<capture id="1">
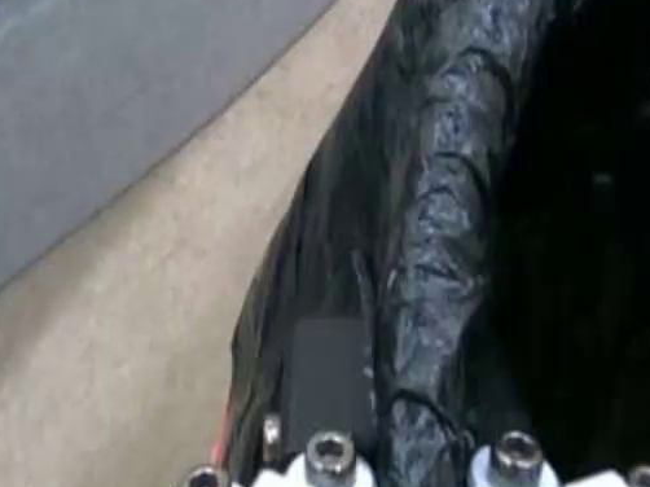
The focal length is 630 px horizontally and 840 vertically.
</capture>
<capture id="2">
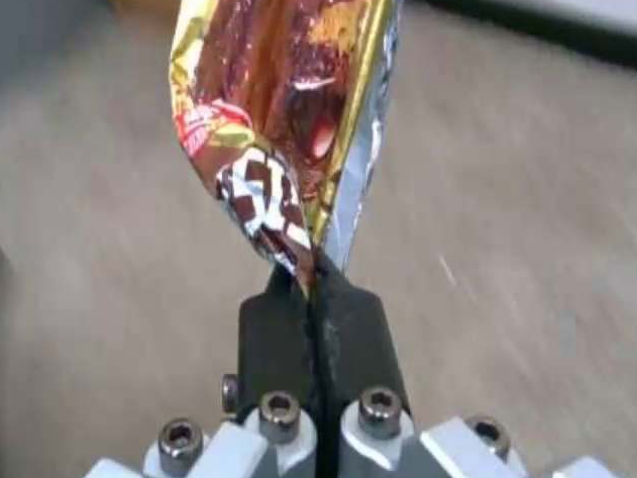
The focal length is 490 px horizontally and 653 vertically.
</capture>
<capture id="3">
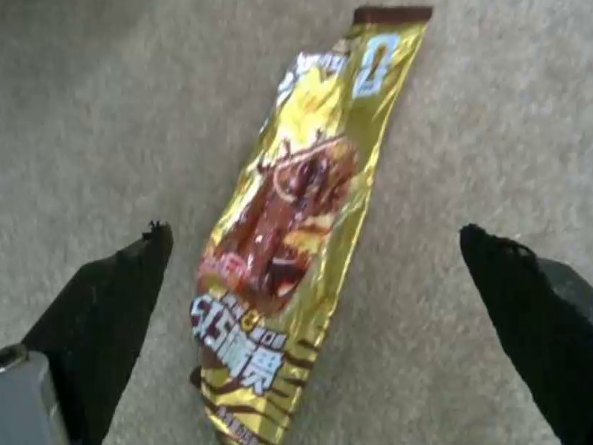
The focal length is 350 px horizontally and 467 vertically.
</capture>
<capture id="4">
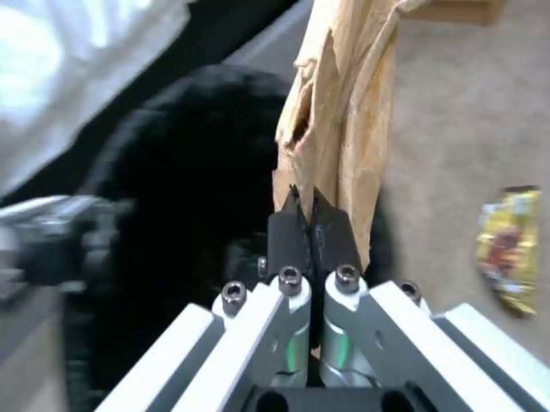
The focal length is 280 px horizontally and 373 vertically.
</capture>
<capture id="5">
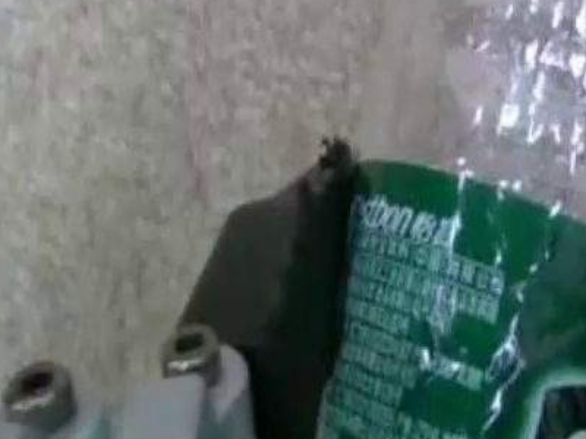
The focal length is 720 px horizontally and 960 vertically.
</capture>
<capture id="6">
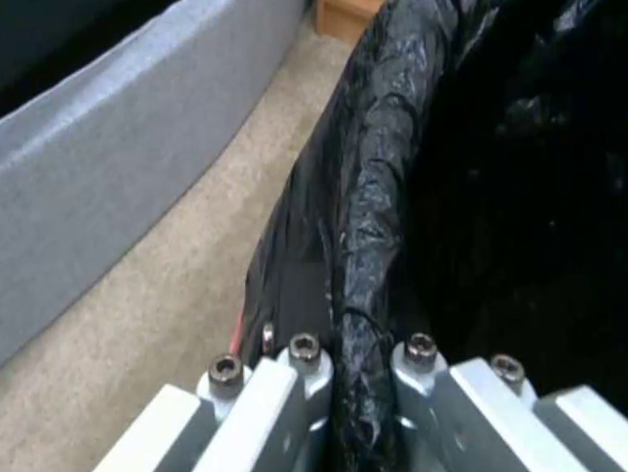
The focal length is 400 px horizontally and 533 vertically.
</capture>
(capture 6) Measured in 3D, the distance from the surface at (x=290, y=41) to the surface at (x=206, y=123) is 30.2 cm.
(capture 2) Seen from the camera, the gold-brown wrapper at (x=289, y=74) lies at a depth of 13.6 cm.
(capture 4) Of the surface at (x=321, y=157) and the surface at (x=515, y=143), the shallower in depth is the surface at (x=321, y=157).
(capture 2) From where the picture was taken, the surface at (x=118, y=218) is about 55.2 cm away.
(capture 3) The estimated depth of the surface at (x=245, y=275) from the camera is 17.7 cm.
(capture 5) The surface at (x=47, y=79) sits 18.8 cm from the camera.
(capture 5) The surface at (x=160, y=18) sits 18.3 cm from the camera.
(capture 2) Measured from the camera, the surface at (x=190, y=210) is 57.3 cm away.
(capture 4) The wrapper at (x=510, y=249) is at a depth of 47.1 cm.
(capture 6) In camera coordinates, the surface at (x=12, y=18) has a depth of 35.5 cm.
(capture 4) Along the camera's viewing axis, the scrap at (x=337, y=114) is 14.0 cm out.
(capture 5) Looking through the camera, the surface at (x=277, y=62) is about 17.4 cm away.
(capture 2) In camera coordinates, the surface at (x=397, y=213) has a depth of 61.0 cm.
